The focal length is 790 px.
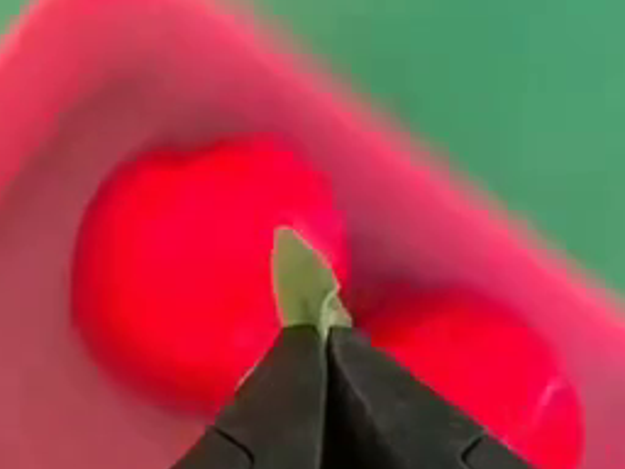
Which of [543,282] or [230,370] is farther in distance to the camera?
[543,282]

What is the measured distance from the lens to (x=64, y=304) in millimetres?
229

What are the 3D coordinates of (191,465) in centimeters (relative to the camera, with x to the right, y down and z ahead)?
(-1.0, 2.0, 6.6)

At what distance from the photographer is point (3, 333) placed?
0.225 m

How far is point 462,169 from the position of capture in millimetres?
266

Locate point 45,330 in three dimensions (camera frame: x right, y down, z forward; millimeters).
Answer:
(-80, 29, 228)

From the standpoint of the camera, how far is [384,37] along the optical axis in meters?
0.260

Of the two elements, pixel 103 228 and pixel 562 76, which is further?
pixel 562 76

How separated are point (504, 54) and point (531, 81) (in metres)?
0.013

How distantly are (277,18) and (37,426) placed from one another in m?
0.145

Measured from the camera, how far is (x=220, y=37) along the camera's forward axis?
24.5 cm

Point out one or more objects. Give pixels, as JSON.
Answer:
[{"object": "green leaf", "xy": [303, 279]}]

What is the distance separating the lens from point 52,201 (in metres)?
0.230

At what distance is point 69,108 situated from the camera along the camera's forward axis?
0.232 meters

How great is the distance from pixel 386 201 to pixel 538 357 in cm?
7.6

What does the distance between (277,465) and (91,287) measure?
12.8 centimetres

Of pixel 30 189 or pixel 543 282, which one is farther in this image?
pixel 543 282

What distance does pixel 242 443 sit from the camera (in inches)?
2.79
